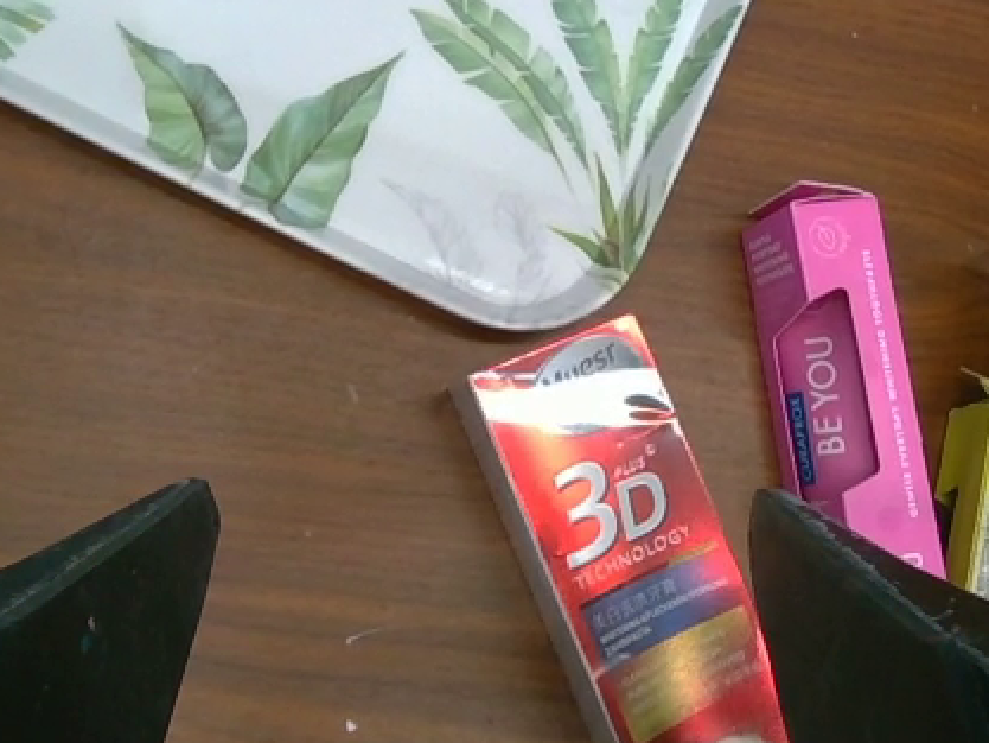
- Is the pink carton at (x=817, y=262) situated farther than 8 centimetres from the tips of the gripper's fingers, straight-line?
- Yep.
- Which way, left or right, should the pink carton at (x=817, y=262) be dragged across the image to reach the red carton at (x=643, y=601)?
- Left.
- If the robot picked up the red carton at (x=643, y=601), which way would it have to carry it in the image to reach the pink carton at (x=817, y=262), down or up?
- Up.
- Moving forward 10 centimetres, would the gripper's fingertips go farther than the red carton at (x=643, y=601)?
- Yep.
